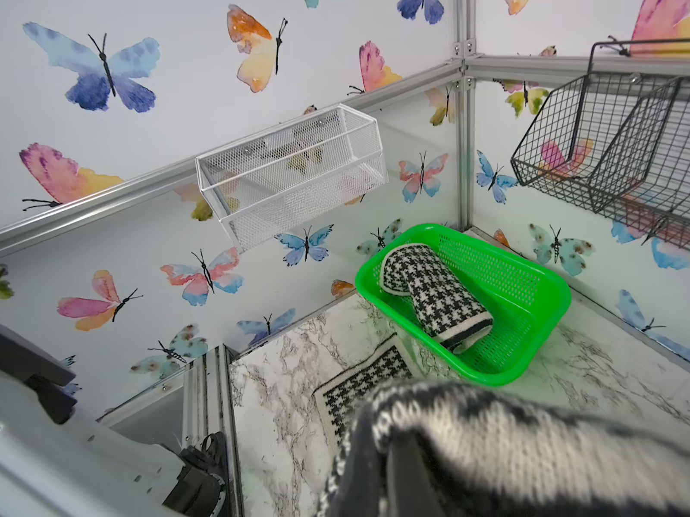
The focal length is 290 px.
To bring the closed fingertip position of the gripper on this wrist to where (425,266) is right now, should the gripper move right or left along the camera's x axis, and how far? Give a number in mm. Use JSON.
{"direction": "right", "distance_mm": 159}

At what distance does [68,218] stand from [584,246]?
0.901 m

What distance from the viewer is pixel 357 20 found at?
1.739 feet

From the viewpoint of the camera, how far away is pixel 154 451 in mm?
385

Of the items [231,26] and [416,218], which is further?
[416,218]

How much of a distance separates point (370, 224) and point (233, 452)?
1.732 feet

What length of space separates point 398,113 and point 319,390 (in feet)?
1.875

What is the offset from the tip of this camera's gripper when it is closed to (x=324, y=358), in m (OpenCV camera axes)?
(-0.050, 0.148, 0.532)

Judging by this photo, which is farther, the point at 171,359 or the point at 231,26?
the point at 171,359

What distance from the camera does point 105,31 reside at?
17.30 inches

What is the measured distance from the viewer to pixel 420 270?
0.575 metres

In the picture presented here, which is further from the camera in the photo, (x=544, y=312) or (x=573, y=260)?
(x=573, y=260)

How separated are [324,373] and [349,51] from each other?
592 millimetres

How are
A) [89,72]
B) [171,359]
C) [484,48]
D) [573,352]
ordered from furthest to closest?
[171,359] > [484,48] > [573,352] > [89,72]

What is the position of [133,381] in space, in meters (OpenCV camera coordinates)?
(-0.453, 0.249, 0.682)

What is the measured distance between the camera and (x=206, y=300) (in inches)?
26.54

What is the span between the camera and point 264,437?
0.541m

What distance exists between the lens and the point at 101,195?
1.574 ft

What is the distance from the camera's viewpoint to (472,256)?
63.4 cm

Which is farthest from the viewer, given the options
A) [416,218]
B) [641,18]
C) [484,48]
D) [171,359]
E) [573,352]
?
[416,218]

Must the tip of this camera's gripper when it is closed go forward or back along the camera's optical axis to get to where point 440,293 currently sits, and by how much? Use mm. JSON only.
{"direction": "forward", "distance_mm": 445}

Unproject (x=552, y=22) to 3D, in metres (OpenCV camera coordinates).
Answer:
(0.337, -0.358, 0.433)

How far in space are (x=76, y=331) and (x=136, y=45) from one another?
477 millimetres

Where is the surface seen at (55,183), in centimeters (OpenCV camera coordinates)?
(-43.7, -10.7, 49.1)

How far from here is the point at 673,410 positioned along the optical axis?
0.383 m

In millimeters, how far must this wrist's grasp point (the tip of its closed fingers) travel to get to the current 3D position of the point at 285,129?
503

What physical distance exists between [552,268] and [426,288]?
340mm
